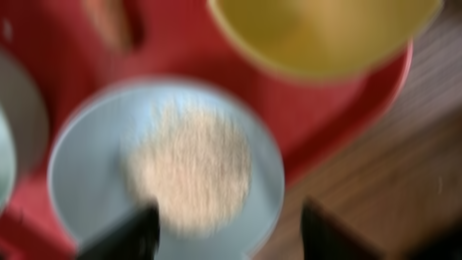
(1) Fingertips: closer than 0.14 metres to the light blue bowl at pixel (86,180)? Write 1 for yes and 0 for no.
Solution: 1
